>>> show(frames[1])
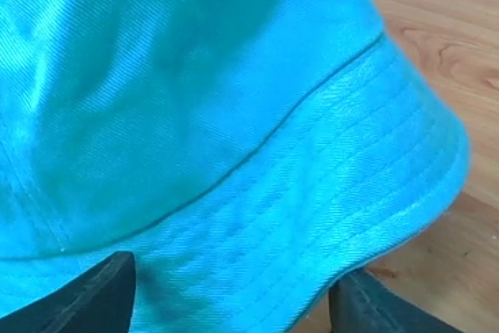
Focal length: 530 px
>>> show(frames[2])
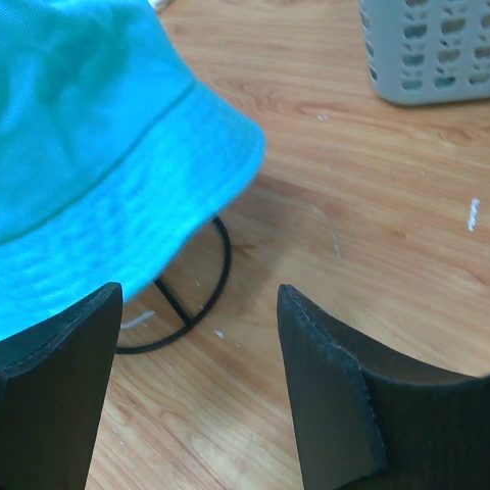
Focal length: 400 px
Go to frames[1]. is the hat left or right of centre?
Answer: left
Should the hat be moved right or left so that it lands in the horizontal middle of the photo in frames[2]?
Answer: right
